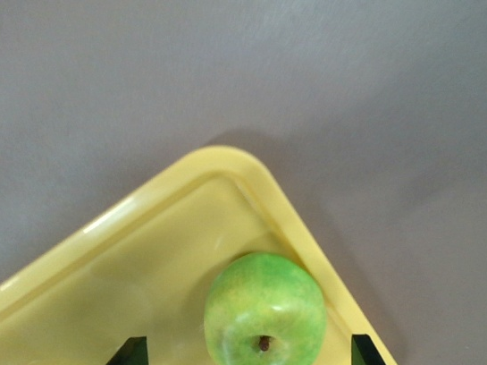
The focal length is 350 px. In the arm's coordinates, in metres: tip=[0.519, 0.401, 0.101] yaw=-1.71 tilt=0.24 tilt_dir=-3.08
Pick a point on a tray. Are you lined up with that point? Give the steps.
Tray: at (134, 273)
Going straight down, the gripper lands at: (250, 295)
Gap right in the picture ≈ -0.086 m
Gap up in the picture ≈ -0.014 m, after correcting for the viewing angle (in raw pixels, the point is above the landing spot)
Picture right, in the arm's axes = (cos(yaw), sin(yaw)) = (cos(-1.71), sin(-1.71)) = (-0.139, -0.990)
Picture up, in the arm's axes = (-sin(yaw), cos(yaw)) = (0.990, -0.139)
Move = gap right · picture right + gap up · picture up = -0.086 · (-0.139, -0.990) + (-0.014) · (0.990, -0.139) = (-0.002, 0.087) m
Goal = tip + move = (0.519, 0.401) + (-0.002, 0.087) = (0.517, 0.488) m
Length of the move = √((-0.002)² + 0.087²) = 0.087 m
Lined up (within 0.02 m)? 0.087 ≥ 0.02, so no
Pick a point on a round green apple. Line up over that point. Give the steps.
Round green apple: at (265, 312)
Going straight down, the gripper lands at: (250, 295)
Gap right in the picture ≈ 0.009 m
Gap up in the picture ≈ -0.007 m
Picture right, in the arm's axes = (cos(yaw), sin(yaw)) = (cos(-1.71), sin(-1.71)) = (-0.139, -0.990)
Picture up, in the arm's axes = (-sin(yaw), cos(yaw)) = (0.990, -0.139)
Move = gap right · picture right + gap up · picture up = 0.009 · (-0.139, -0.990) + (-0.007) · (0.990, -0.139) = (-0.008, -0.008) m
Goal = tip + move = (0.519, 0.401) + (-0.008, -0.008) = (0.511, 0.393) m
Length of the move = √((-0.008)² + (-0.008)²) = 0.011 m
Already lined up (within 0.02 m)? 0.011 < 0.02, so yes
